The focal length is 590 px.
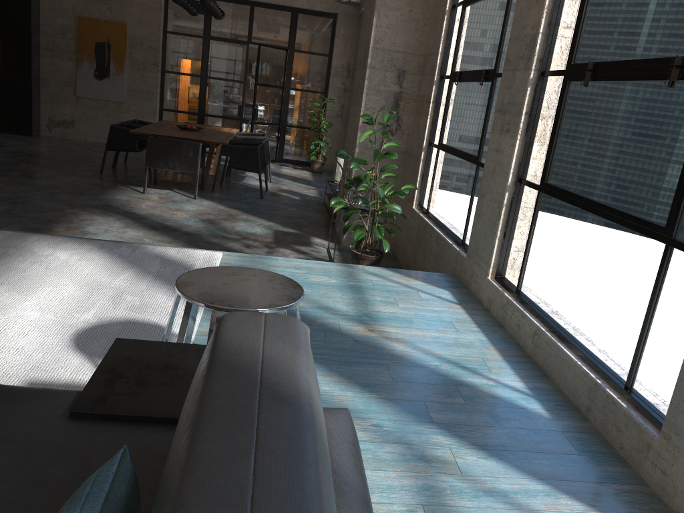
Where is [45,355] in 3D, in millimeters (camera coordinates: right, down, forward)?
(-1199, 398, 2392)

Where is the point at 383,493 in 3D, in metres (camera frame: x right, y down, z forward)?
(0.13, 0.74, 1.85)

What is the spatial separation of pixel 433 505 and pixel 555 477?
1.69ft

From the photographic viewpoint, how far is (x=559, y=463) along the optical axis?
214 cm

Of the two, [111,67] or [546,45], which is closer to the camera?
[546,45]

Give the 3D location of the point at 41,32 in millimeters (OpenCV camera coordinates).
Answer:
(-5757, -4297, 11357)

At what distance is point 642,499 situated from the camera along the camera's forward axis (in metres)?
2.00

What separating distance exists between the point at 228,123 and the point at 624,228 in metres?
10.9

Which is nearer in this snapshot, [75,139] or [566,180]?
[566,180]

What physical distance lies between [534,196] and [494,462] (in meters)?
1.77

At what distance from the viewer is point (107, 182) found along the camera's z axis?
27.1ft

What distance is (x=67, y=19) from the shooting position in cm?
1134

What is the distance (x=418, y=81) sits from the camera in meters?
6.14

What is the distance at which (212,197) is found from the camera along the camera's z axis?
8.20 meters

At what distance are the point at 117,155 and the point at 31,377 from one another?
7.84 metres

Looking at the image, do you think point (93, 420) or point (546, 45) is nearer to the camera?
point (93, 420)

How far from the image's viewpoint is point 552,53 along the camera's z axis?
11.0 ft

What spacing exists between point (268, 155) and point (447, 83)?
4795 mm

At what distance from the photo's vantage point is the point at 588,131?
2865mm

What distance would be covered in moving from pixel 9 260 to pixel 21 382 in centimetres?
149

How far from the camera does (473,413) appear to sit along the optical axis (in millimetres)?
2409

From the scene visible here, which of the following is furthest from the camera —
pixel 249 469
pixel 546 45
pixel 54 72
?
pixel 54 72

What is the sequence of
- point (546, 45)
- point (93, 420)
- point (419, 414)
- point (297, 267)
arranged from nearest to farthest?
point (93, 420) < point (419, 414) < point (546, 45) < point (297, 267)
